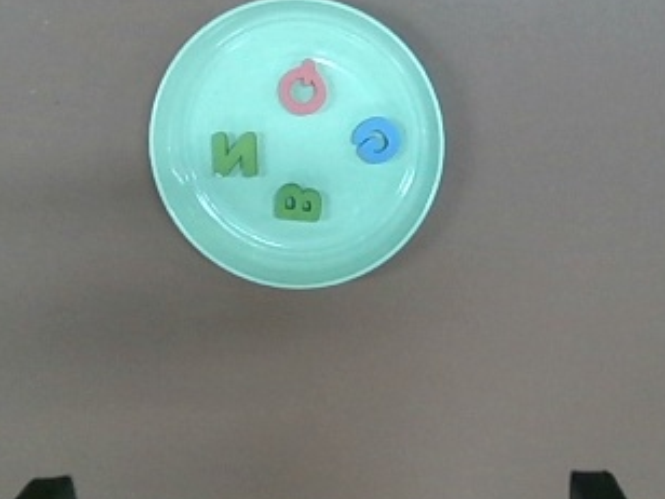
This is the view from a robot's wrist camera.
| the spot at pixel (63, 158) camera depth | 60 centimeters |
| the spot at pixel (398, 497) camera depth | 65 centimeters |
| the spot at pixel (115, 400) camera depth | 64 centimeters |
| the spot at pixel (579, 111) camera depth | 56 centimeters |
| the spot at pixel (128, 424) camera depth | 65 centimeters |
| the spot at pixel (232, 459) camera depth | 65 centimeters |
